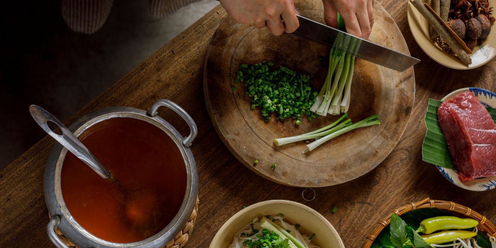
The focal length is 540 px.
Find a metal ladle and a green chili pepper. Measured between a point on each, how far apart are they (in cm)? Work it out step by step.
Metal ladle: at (67, 139), depth ≈ 66.5 cm
Green chili pepper: at (445, 224), depth ≈ 91.5 cm
Offset across the image ≈ 57.8 cm
Depth offset = 91.5 - 66.5 = 25.0 cm
Straight-line distance = √(offset across the image² + depth offset²) = √(57.8² + 25.0²) = 63.0 cm
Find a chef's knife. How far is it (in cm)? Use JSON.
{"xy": [353, 49], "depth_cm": 91.4}
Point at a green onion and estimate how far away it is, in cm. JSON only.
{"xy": [328, 132], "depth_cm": 91.2}
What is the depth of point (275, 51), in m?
0.925
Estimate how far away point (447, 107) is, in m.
0.953
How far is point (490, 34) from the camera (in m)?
0.995
